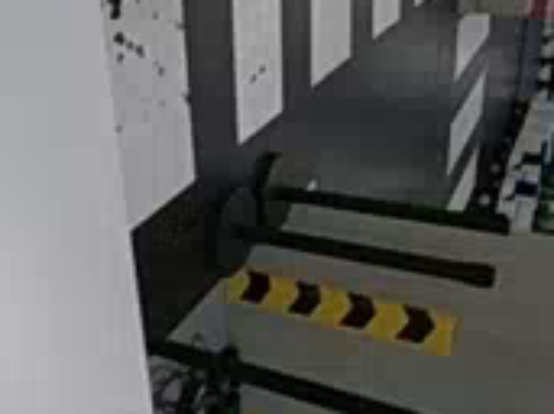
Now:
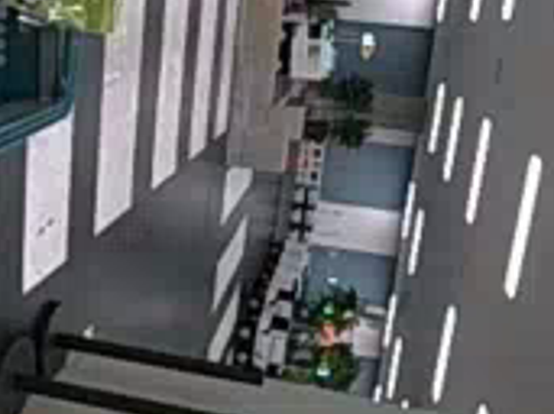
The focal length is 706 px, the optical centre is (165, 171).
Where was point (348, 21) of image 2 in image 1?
out of view
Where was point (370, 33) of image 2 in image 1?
out of view
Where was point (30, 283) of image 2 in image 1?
[246, 132]
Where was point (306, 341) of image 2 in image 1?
out of view
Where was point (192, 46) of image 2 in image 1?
out of view
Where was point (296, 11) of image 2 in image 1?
out of view
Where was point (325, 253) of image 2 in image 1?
out of view
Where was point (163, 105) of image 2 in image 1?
out of view
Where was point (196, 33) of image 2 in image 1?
out of view
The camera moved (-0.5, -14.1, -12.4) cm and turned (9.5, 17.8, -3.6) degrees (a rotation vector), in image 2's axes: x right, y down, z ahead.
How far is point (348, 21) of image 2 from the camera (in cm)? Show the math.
Match in image 1: out of view, so can't triangulate
Depth by eye ≈ 1379.8 cm
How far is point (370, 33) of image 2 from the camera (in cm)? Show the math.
Match in image 1: out of view, so can't triangulate
Depth by eye ≈ 1368.1 cm
